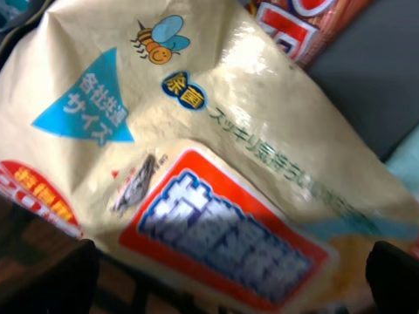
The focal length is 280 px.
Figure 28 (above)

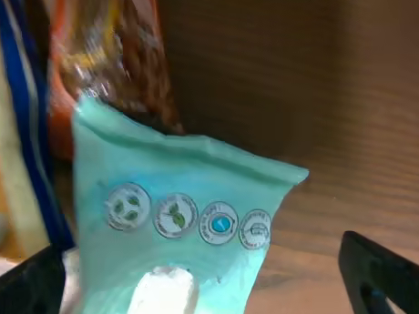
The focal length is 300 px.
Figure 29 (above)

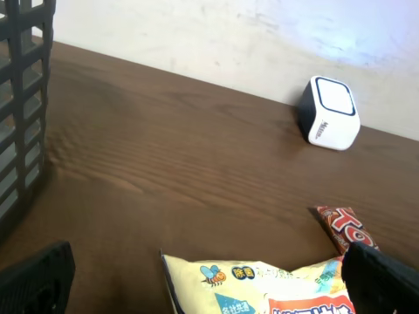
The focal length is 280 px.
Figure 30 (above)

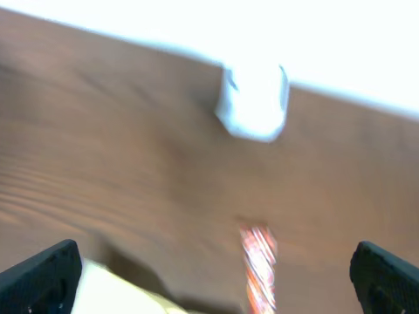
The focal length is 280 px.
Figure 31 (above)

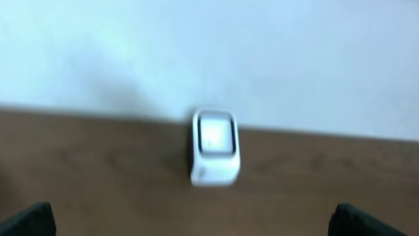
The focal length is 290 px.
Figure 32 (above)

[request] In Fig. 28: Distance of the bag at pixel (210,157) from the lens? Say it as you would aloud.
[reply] Ten centimetres.
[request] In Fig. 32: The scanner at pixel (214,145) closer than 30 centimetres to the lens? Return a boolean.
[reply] False
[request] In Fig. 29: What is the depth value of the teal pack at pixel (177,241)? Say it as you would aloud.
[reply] Ten centimetres.
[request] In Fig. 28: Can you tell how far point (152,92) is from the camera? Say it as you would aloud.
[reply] Ten centimetres.
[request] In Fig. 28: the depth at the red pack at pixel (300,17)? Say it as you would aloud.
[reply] Thirteen centimetres.
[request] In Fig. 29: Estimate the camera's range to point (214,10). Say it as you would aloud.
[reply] Twelve centimetres.
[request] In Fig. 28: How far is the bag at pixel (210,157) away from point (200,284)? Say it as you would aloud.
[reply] Five centimetres.
